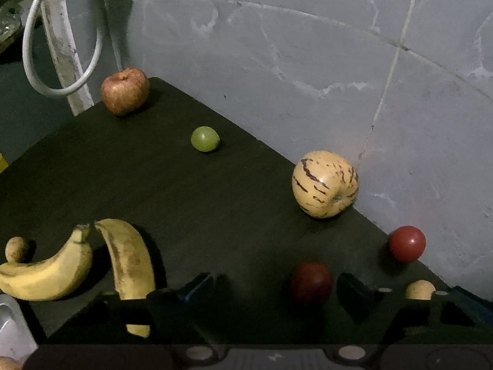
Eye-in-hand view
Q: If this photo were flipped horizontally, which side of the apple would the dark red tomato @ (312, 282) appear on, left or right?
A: left
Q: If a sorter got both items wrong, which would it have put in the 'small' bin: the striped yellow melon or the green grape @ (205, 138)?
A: the striped yellow melon
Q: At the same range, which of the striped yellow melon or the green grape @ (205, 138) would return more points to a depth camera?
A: the striped yellow melon
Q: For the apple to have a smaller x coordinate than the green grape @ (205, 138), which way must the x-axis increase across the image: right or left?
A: right
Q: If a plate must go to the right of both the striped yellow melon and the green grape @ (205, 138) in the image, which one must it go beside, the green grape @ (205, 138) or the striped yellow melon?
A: the striped yellow melon
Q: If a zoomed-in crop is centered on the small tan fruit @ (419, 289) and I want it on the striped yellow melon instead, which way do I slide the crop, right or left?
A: left
